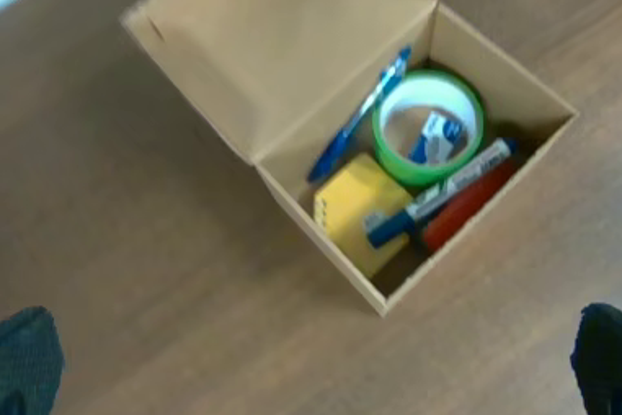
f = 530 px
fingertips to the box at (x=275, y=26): 346 millimeters
